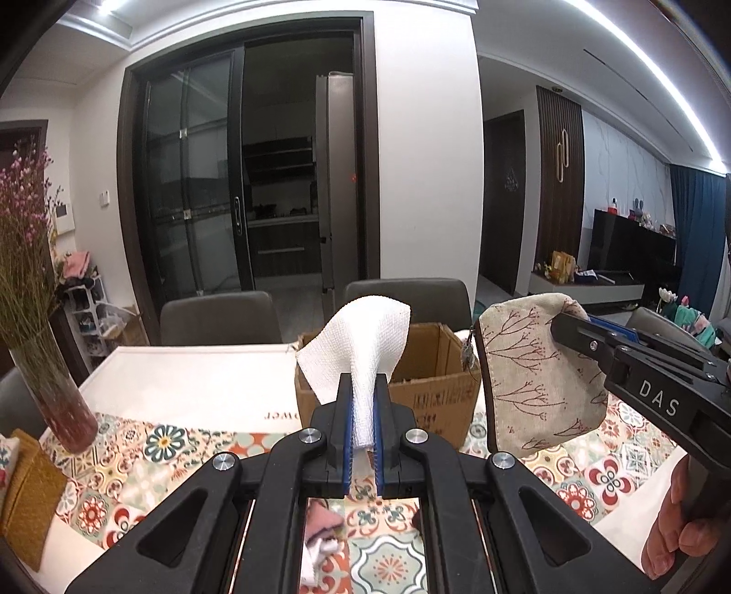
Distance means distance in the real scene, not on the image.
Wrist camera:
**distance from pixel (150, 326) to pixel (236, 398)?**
Around 154.3 centimeters

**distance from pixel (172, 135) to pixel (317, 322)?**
Around 187.6 centimeters

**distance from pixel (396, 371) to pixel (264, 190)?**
Around 352.0 centimeters

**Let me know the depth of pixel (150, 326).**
Around 149.9 centimeters

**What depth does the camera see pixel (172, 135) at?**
Around 112.1 centimeters

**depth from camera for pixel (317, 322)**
Around 243.5 centimeters

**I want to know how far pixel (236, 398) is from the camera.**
Around 49.9 centimeters

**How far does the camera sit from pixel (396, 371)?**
Around 47.0 centimeters

